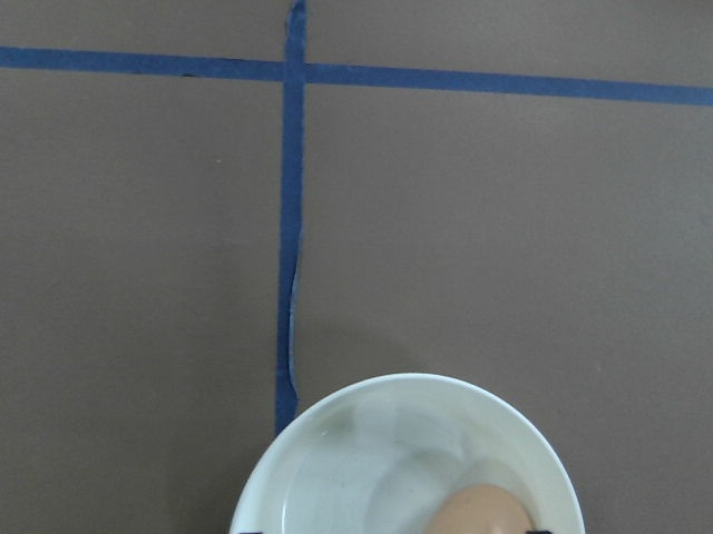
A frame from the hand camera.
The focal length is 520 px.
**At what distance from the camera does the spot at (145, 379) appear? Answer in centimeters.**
It's about 21.4 centimeters away.

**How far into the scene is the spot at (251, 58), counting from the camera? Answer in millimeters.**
I'd say 241 millimeters.

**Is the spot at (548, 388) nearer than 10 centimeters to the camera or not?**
no

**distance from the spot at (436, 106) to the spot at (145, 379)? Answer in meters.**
approx 0.180 meters

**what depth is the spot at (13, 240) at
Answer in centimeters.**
Close to 21.6 centimeters.

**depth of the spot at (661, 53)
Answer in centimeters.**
It's about 26.9 centimeters away.

